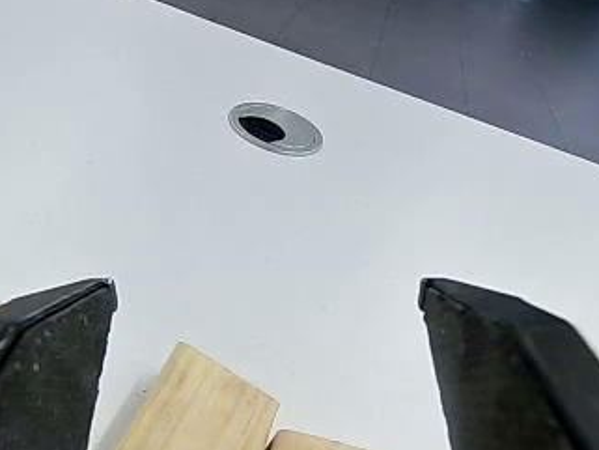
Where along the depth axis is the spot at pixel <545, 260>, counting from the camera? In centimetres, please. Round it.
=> 31
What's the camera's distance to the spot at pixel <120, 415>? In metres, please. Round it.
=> 0.17
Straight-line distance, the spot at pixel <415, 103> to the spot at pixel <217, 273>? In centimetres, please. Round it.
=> 27
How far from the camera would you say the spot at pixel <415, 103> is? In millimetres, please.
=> 441
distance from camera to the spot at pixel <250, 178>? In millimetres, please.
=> 293
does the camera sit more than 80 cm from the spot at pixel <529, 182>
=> No.
